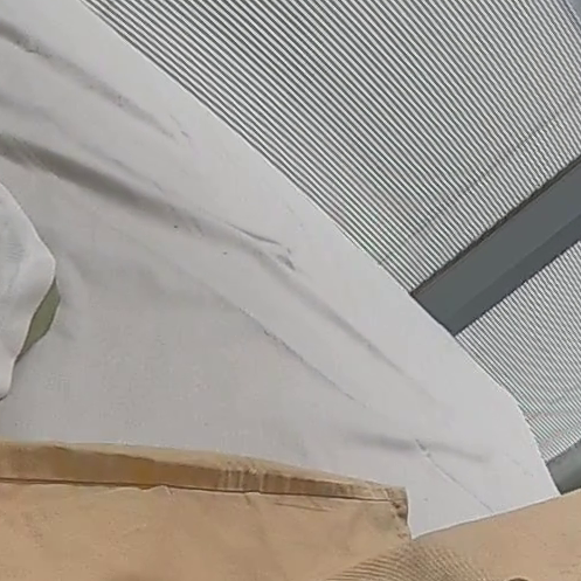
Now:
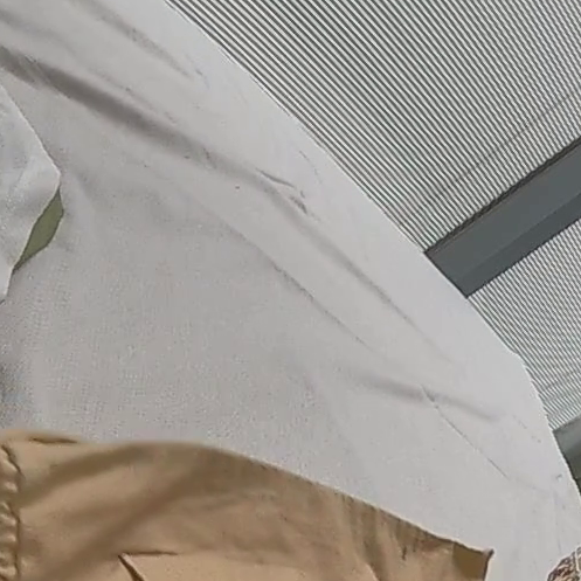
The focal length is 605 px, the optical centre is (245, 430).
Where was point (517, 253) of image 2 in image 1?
[505, 287]
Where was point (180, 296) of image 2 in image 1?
[175, 372]
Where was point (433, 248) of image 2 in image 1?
[419, 288]
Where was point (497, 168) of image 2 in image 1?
[479, 208]
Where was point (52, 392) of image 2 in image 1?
hidden
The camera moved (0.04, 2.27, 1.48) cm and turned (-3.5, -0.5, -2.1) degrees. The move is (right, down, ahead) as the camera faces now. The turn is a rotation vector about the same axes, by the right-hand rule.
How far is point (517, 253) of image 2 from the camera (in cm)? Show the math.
In image 1: (505, 287)
Lens distortion: too large to triangulate
Depth by eye ≈ 133.2 cm
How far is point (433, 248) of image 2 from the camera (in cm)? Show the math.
In image 1: (419, 288)
Lens distortion: too large to triangulate
Depth by eye ≈ 144.9 cm
